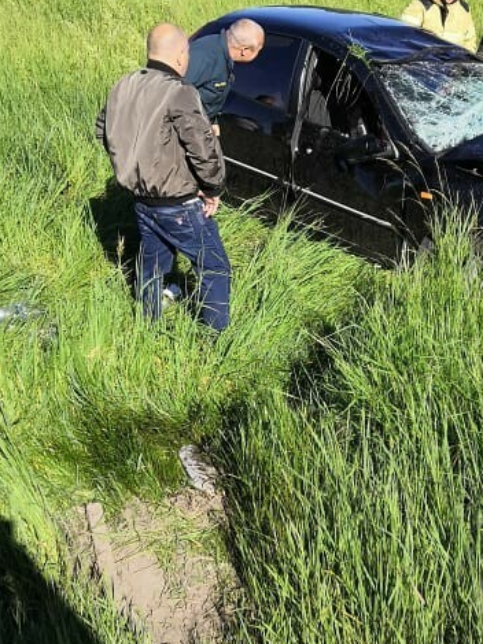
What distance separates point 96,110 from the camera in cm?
840

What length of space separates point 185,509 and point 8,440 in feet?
2.67

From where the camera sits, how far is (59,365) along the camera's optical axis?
431 centimetres

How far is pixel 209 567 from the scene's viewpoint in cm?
355

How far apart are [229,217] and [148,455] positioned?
2.75 m

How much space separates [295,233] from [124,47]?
6.06 m

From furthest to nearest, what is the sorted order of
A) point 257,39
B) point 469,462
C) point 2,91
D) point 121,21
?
point 121,21
point 2,91
point 257,39
point 469,462

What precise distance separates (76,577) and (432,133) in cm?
362

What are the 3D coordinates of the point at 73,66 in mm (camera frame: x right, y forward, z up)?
(-1810, 10204, 2795)

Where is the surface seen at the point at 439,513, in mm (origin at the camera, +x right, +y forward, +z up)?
(677, 2922, -655)

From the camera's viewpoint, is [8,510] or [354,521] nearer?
[354,521]

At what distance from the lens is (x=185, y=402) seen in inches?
168

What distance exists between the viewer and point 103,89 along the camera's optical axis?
9242mm

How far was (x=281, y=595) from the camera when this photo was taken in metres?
2.93

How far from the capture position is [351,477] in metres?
3.09

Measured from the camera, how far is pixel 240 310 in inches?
196

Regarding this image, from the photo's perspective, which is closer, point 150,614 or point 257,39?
point 150,614

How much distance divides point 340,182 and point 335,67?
822mm

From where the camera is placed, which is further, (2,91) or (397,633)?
(2,91)

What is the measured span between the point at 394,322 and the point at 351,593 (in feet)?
5.22

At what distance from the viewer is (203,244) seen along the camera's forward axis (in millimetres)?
5034

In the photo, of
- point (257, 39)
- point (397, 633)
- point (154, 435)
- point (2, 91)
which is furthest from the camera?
point (2, 91)

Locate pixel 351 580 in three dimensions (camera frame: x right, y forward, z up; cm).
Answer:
(36, 283, -85)
